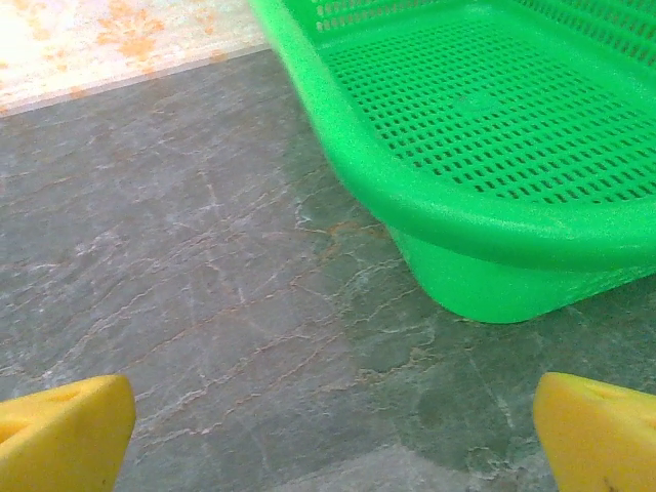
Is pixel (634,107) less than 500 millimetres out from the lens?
yes
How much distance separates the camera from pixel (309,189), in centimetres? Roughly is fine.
24 centimetres
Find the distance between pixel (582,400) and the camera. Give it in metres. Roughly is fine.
0.08 metres
